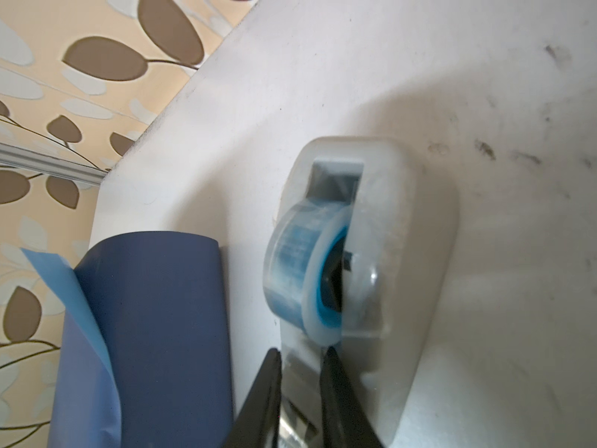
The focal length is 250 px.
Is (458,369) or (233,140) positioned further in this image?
(233,140)

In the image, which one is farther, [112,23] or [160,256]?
[112,23]

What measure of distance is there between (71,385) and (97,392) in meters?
0.055

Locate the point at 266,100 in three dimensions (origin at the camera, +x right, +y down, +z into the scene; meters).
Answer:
(-0.027, -0.098, 0.210)

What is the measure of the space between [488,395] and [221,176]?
229mm

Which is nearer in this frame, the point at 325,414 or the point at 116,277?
the point at 325,414

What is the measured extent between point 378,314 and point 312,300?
21mm

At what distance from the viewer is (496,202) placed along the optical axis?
0.313 feet

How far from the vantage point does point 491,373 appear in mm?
90

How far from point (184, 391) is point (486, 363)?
0.160 meters

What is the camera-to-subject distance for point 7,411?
536 millimetres

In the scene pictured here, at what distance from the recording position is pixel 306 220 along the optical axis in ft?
0.266

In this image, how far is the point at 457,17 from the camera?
115 mm

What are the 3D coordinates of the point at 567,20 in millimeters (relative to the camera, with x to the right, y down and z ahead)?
(99, -70, 89)

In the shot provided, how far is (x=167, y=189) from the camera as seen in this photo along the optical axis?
33.0cm

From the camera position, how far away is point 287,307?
3.16 inches

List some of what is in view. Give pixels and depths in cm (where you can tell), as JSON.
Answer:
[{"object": "clear tape strip", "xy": [301, 372]}, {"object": "dispenser", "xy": [410, 252]}, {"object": "paper", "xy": [158, 329], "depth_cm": 15.8}]

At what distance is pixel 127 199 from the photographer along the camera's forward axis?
452 mm
